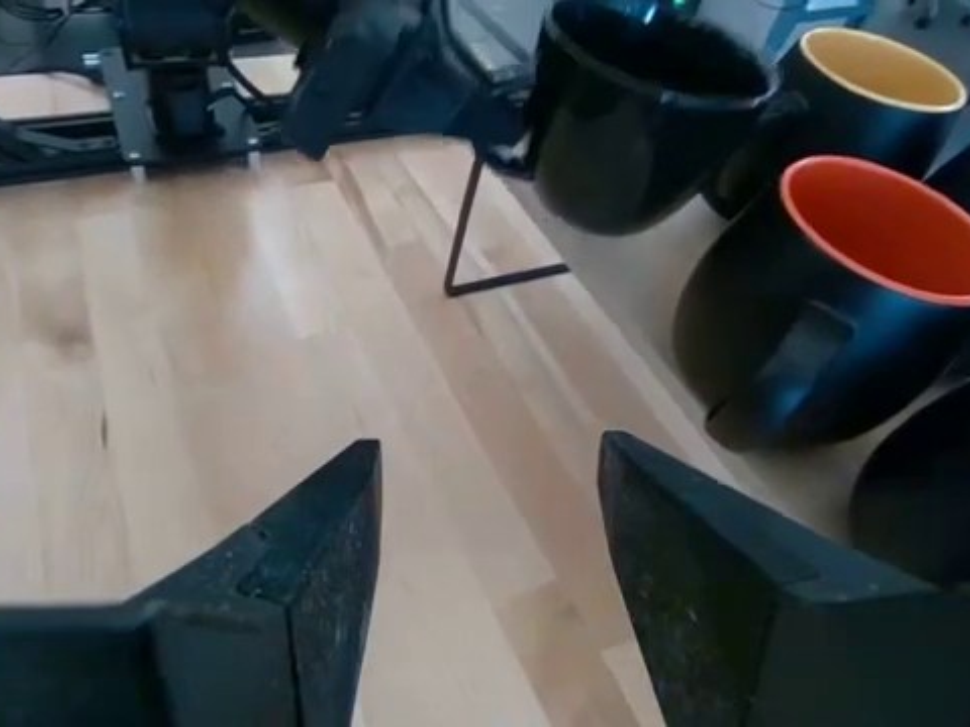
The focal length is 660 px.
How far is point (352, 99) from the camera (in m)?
0.23
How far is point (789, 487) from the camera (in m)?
0.29
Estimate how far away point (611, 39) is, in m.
0.34
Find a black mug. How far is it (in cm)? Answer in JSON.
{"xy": [845, 281], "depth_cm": 23.5}
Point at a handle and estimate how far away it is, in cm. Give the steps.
Position in the image: (752, 417)
Edge pixels: (764, 363), (807, 402)
Span in the image = √((807 - 764)² + (402 - 363)²) = 58 px
Actual span ≈ 2.2 cm
Depth = focal length × actual span / span in the image = 660 × 2.2 / 58 = 25.0 cm
